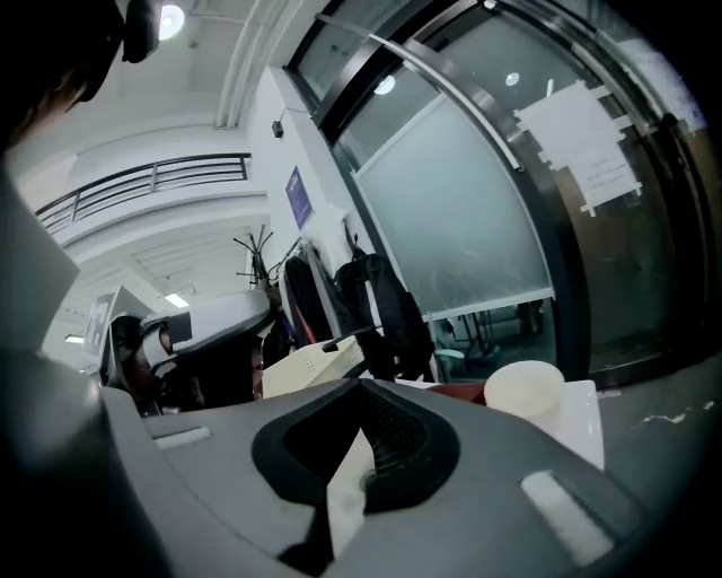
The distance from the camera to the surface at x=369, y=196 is 1214 millimeters.
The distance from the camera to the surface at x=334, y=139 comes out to 1236 millimeters.
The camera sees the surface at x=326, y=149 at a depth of 1176 millimeters.
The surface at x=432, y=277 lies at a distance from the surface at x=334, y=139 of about 1484 millimeters.
